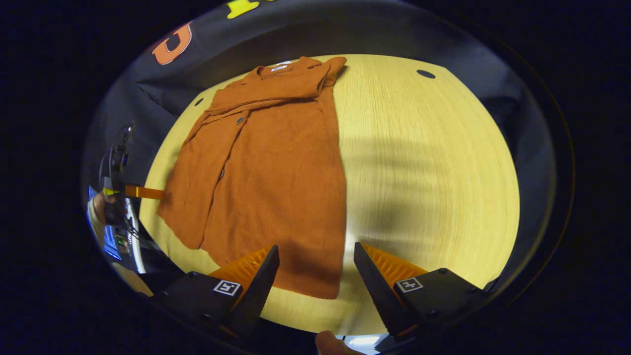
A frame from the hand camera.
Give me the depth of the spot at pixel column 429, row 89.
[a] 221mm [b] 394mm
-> a
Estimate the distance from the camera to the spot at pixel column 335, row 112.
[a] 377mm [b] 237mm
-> b
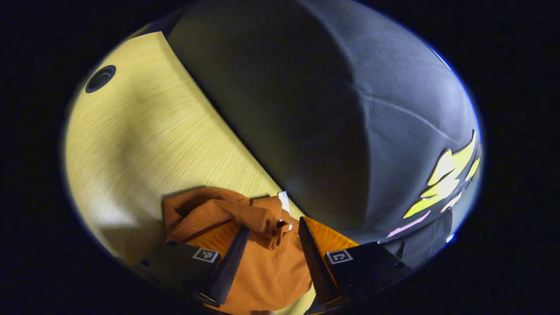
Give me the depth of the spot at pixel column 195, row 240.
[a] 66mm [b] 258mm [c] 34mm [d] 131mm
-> a
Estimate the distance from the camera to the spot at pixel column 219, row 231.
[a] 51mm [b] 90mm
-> b
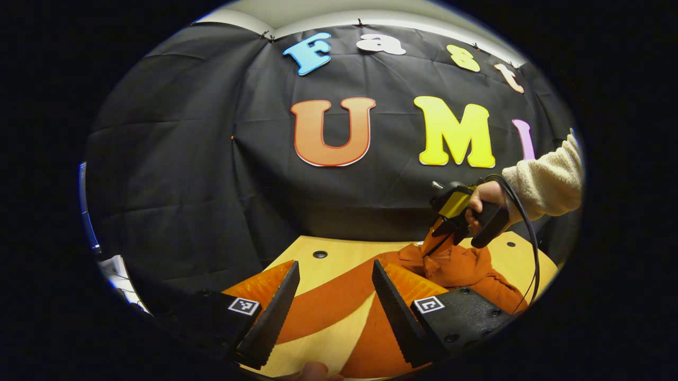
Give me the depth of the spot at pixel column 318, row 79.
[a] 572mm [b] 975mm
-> a
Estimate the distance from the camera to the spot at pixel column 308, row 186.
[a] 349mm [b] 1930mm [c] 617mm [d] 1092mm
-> c
